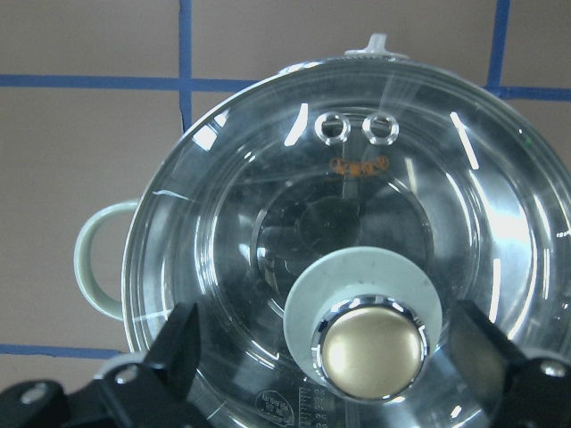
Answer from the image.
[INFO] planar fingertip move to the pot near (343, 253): Right by 1.0 cm, then up by 1.7 cm.
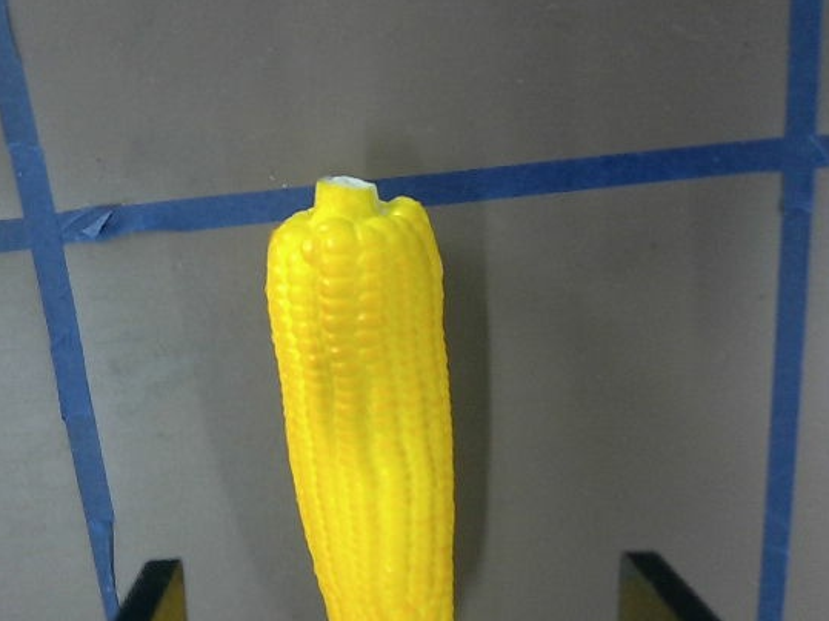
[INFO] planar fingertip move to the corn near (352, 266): Left by 1.0 cm, then up by 6.8 cm.
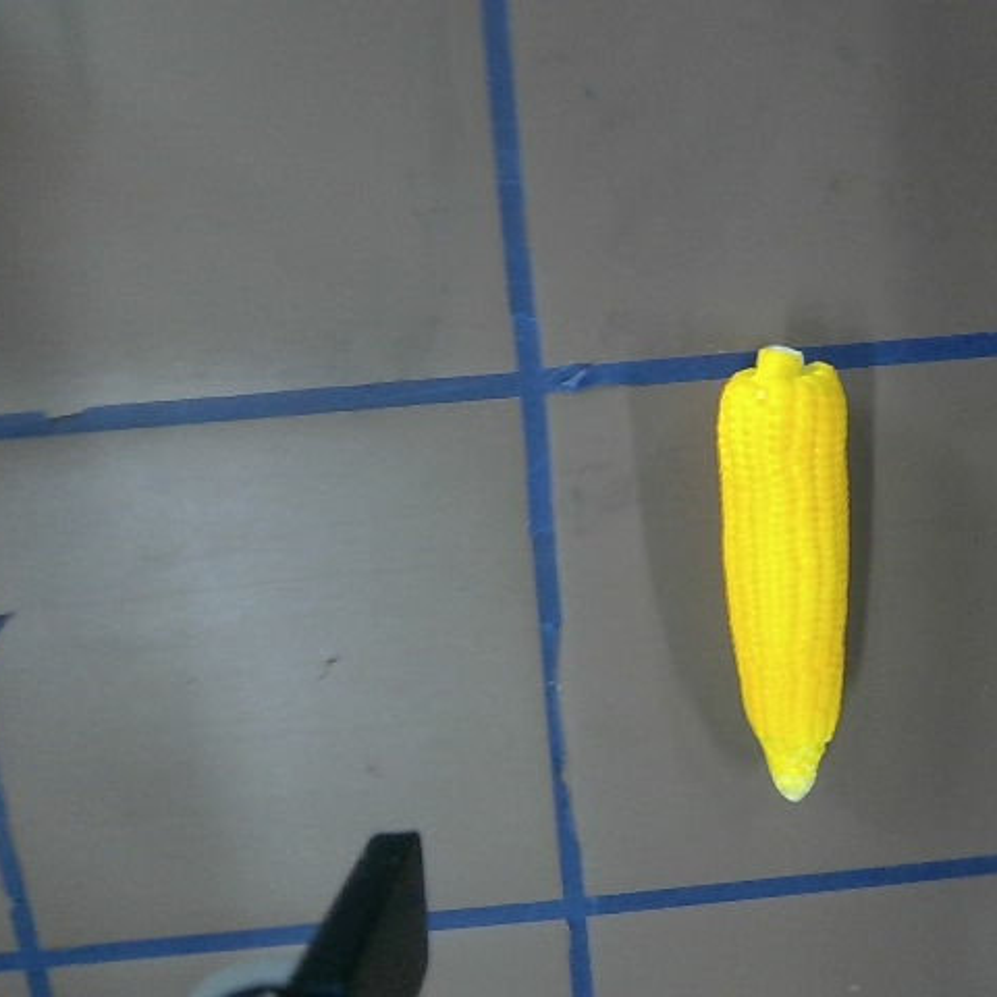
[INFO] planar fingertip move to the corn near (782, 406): Right by 3.7 cm, then up by 7.2 cm.
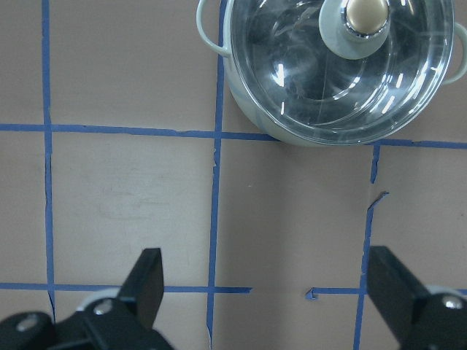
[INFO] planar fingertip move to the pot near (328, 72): Right by 9.5 cm, then up by 10.8 cm.
